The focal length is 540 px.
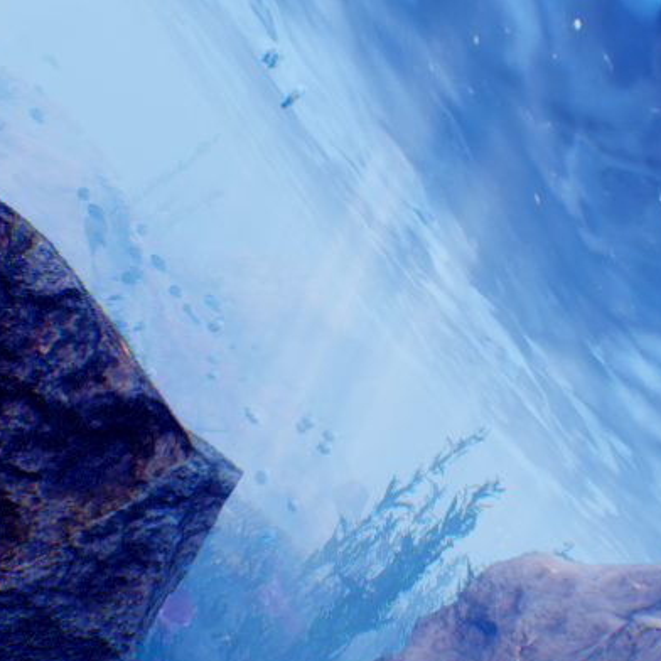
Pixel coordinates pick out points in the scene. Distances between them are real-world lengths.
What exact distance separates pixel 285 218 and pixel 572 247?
57388mm

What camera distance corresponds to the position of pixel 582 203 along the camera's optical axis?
11.0 metres

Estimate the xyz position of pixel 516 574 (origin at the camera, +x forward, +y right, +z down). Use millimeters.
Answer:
(8402, 2940, 3759)

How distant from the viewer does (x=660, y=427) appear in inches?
600

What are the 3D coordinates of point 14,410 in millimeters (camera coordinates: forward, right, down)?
(3073, -1640, 404)

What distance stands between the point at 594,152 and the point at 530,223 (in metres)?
4.12

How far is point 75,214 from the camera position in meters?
23.0

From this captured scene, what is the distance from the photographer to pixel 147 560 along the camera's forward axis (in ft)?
11.6

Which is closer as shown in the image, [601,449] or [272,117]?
[601,449]

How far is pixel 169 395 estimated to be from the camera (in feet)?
78.1

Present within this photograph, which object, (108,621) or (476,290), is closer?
(108,621)

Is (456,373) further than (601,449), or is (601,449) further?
(456,373)

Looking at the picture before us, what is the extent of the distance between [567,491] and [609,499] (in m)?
7.66

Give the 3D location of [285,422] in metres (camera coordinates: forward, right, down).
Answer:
(35.82, -2.66, 5.78)

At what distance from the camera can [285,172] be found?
1691 inches

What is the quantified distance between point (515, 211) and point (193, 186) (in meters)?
47.3

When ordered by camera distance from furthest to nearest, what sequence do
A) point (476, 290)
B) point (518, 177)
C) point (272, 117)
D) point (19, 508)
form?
1. point (272, 117)
2. point (476, 290)
3. point (518, 177)
4. point (19, 508)

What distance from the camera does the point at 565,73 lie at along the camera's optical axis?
28.8ft

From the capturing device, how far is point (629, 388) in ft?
50.0

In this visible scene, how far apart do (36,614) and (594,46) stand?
9.50 meters

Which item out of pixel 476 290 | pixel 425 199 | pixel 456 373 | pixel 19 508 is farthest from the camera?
pixel 456 373

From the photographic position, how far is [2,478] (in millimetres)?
3062

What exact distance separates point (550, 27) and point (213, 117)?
57431 millimetres
